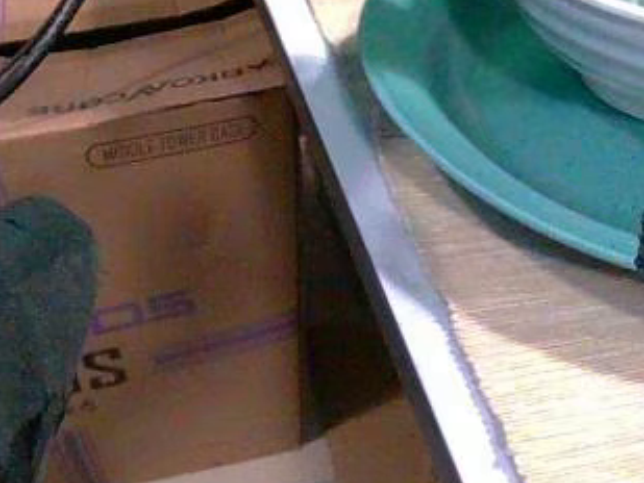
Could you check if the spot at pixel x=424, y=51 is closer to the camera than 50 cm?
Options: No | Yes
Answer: Yes
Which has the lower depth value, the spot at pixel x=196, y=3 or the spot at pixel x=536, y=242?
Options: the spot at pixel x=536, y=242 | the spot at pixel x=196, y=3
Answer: the spot at pixel x=536, y=242
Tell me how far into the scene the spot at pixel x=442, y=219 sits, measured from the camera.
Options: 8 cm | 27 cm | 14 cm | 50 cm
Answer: 27 cm
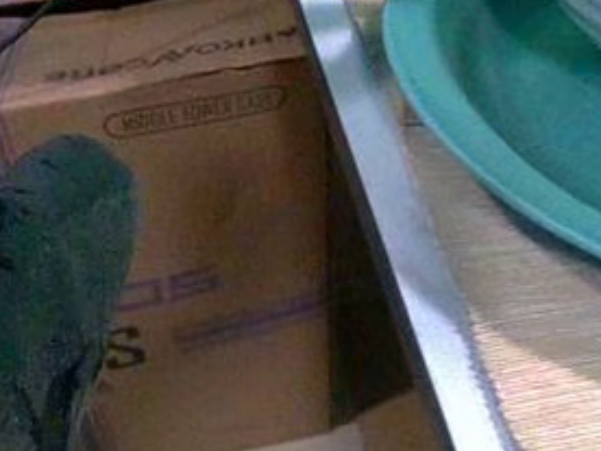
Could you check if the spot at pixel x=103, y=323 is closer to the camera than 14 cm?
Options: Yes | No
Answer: Yes
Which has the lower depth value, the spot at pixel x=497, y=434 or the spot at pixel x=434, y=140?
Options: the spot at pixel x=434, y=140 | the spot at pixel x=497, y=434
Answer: the spot at pixel x=497, y=434
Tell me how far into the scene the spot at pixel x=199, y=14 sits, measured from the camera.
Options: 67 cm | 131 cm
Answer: 67 cm
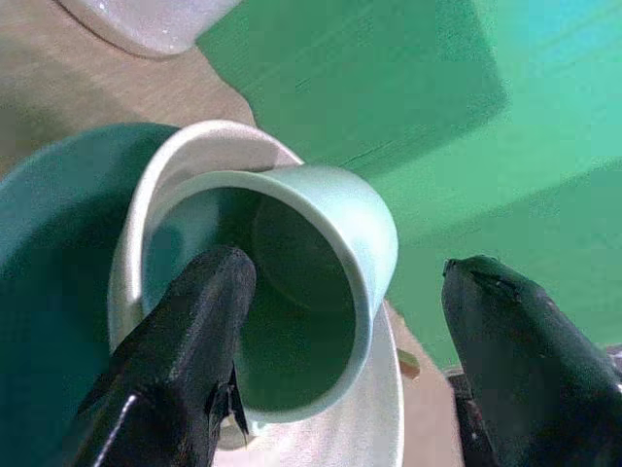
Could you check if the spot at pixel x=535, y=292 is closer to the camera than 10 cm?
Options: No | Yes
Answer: Yes
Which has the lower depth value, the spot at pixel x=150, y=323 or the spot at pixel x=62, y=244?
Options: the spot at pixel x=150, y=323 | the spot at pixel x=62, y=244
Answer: the spot at pixel x=150, y=323
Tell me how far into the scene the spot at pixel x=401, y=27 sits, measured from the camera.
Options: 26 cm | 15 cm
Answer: 26 cm
